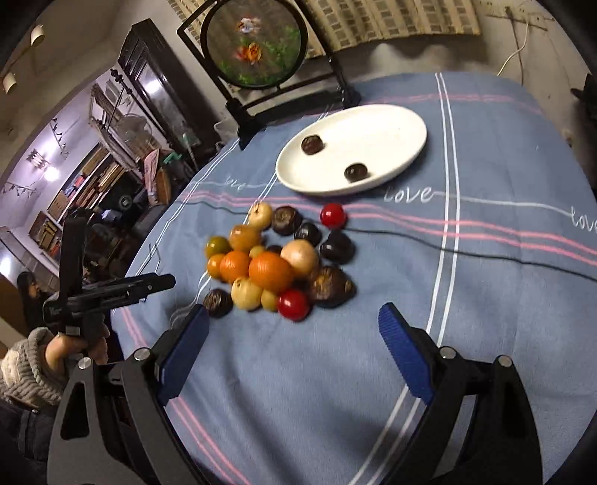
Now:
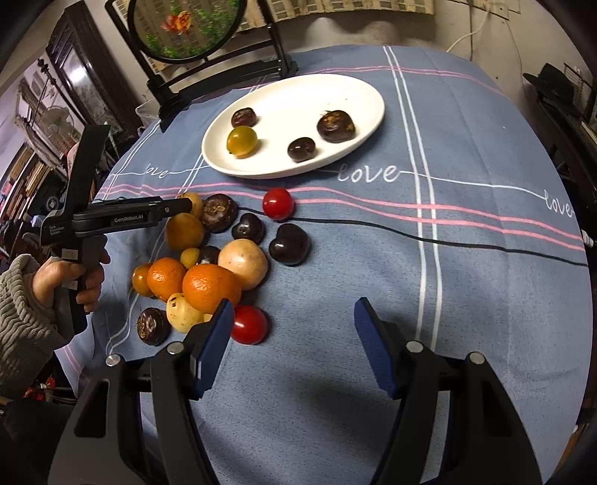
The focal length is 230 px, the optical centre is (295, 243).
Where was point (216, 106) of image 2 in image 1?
[289, 131]
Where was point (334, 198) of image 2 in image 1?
[378, 214]
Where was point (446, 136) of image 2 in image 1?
[480, 160]
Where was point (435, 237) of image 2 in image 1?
[456, 248]
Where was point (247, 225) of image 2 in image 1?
[307, 231]
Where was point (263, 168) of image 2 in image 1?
[323, 186]
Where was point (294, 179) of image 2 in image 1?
[349, 197]
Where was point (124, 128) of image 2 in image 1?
[202, 141]
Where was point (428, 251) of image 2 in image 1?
[447, 260]
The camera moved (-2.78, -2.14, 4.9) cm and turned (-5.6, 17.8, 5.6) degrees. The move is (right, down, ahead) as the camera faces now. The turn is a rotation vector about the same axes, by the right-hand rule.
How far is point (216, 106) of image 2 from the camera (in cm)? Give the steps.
In image 1: (289, 131)
Lens distortion: too large to triangulate
Depth by eye ≈ 41.9 cm
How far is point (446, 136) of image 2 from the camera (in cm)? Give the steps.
In image 1: (480, 160)
Lens distortion: too large to triangulate
Depth by eye ≈ 20.8 cm
